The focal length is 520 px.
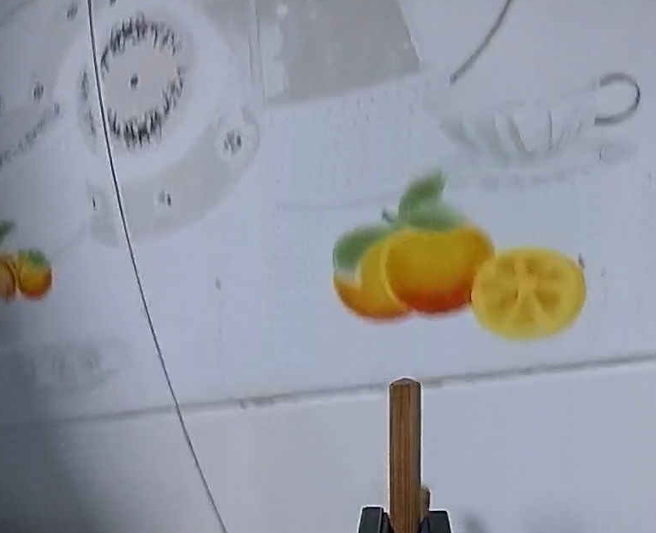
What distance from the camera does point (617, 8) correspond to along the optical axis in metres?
0.161

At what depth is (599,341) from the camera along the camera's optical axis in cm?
18.5

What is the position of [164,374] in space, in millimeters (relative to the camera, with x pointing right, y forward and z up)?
(-84, 252, -51)

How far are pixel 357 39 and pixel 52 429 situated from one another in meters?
0.282

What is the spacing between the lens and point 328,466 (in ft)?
0.764

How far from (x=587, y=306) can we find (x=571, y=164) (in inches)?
2.21

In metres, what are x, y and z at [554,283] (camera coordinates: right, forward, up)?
(0.086, 0.188, -0.004)

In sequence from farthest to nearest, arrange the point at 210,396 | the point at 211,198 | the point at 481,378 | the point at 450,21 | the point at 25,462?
the point at 25,462 → the point at 210,396 → the point at 211,198 → the point at 481,378 → the point at 450,21

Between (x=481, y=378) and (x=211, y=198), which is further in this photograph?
(x=211, y=198)

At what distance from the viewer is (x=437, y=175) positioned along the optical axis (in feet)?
0.638

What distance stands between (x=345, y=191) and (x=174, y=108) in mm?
89

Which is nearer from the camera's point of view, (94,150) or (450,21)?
(450,21)

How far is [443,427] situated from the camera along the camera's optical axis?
21.2 cm

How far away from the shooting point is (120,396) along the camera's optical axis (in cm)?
26.4

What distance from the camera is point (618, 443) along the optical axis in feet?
0.618

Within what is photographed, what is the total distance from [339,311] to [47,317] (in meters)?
0.176

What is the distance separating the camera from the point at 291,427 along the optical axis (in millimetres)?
234

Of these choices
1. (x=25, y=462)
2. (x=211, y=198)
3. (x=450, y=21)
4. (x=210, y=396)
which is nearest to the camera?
(x=450, y=21)

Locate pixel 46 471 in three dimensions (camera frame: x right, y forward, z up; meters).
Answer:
(-0.201, 0.304, -0.128)

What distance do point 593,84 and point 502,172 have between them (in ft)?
0.166

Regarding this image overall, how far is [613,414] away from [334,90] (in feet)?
0.575

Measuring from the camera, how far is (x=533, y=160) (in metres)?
0.182

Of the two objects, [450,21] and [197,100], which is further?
[197,100]
